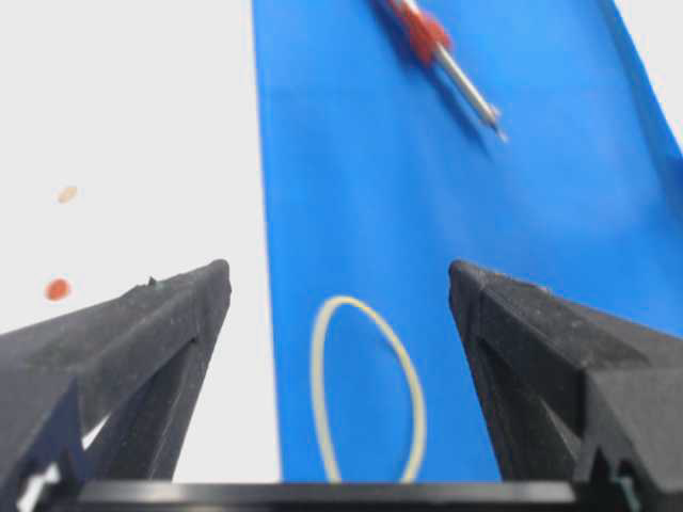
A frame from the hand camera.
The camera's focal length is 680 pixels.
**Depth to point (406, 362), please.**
38.6 cm

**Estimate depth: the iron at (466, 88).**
46.8 cm

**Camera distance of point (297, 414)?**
36.7 cm

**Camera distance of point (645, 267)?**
43.1 cm

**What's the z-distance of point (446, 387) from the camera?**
38.3 cm

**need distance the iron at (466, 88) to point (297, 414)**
25.1 cm

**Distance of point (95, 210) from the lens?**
39.9 cm

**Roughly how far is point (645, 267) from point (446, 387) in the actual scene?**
15.8 cm

